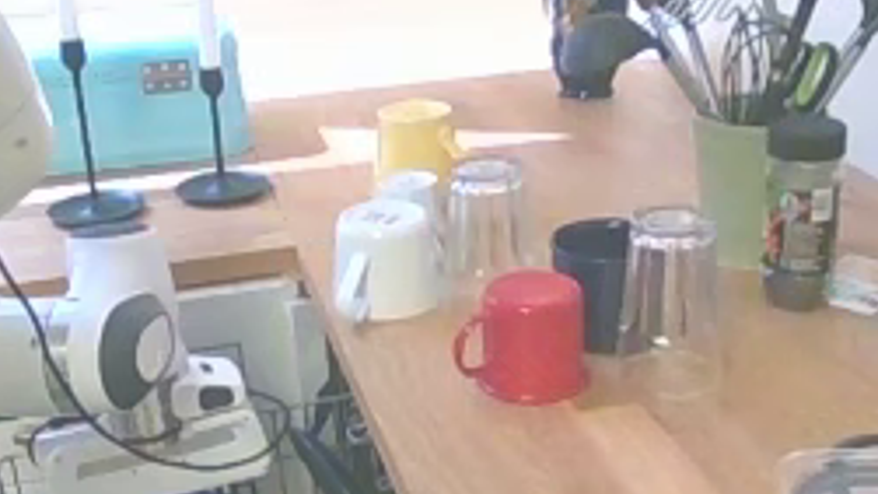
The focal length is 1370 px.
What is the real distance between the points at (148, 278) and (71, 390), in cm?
12.4
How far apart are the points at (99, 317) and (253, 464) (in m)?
0.247
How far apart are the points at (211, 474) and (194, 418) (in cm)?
6.3
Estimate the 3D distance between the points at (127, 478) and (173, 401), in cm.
9.1
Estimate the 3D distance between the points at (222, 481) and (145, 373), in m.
0.204
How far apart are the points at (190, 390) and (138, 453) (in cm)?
8.1
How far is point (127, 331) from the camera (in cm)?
105.4
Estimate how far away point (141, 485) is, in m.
1.211
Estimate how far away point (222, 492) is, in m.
1.240
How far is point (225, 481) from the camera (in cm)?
123.8
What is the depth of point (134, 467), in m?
1.204
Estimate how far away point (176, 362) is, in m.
1.173
